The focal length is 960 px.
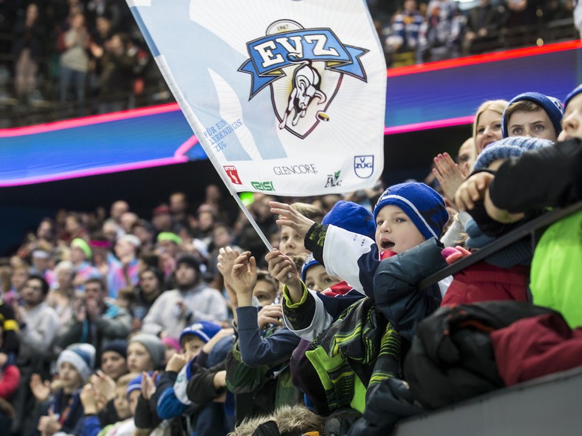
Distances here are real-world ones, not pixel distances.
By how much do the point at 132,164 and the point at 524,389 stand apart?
11.7 metres

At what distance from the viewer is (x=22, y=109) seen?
1455 centimetres

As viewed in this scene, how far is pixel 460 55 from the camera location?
10876 millimetres

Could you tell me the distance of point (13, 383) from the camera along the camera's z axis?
7.57m

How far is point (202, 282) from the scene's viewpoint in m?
7.65

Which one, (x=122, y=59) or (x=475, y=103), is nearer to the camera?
(x=475, y=103)

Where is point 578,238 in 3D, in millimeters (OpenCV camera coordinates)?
(676, 48, 2254)

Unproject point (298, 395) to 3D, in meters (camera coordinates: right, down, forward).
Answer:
(0.03, 0.71, 3.83)

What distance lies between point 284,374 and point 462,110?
7.33 metres

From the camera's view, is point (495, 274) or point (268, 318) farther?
point (268, 318)

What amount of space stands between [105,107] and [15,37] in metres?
2.70

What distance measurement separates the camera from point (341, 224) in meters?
3.56

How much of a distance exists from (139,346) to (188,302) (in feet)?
4.24

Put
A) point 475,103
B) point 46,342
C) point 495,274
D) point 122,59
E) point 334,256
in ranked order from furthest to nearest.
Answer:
1. point 122,59
2. point 475,103
3. point 46,342
4. point 334,256
5. point 495,274

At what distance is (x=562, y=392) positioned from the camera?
79.5 inches

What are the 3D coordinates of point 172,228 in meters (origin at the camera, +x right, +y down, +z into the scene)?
(-1.35, 0.12, 10.83)

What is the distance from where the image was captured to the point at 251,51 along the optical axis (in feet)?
12.3

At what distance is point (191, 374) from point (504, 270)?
243 centimetres

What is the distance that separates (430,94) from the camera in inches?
433

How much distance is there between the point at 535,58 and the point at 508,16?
0.65m

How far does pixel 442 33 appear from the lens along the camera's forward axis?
10.9 m

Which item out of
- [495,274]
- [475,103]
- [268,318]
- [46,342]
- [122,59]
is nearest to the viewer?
[495,274]

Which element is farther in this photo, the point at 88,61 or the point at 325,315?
the point at 88,61
